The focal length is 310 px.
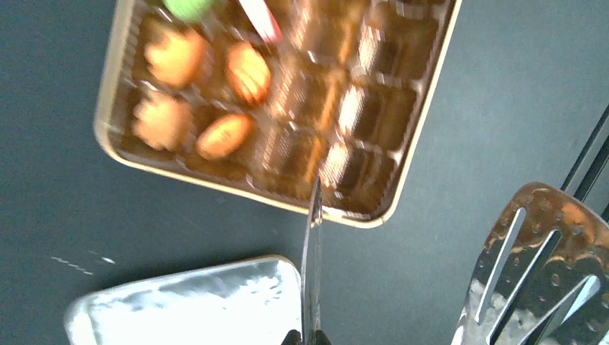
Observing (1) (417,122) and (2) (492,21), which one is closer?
(1) (417,122)

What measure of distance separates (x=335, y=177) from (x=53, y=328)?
263 millimetres

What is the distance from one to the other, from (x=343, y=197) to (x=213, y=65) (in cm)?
12.6

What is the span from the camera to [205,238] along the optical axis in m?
0.247

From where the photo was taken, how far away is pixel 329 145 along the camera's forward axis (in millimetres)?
230

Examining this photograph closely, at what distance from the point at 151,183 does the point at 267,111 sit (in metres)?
0.108

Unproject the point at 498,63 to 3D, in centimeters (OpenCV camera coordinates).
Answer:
(14.4, -8.4, 23.3)

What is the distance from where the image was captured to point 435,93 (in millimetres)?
235

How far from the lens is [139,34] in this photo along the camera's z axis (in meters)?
0.178

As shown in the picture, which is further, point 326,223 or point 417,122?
point 326,223

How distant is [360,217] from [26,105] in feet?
0.839

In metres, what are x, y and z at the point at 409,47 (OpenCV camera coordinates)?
(0.067, -0.083, 0.203)

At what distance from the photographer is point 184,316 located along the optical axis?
0.251 m

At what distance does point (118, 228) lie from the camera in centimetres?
24.5

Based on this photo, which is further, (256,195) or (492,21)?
(492,21)

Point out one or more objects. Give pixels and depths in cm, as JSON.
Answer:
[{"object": "silver tray", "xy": [187, 302], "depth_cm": 24.9}]

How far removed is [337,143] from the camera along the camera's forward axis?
229 mm

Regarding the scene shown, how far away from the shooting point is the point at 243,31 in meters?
0.191
